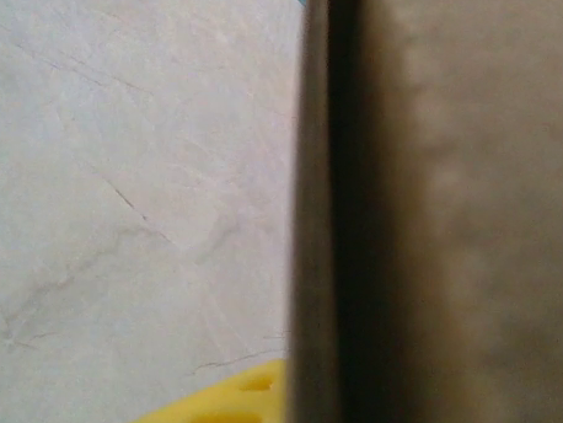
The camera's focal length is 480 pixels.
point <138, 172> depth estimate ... 20.6 cm
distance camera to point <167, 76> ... 24.4 cm
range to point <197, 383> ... 19.2 cm
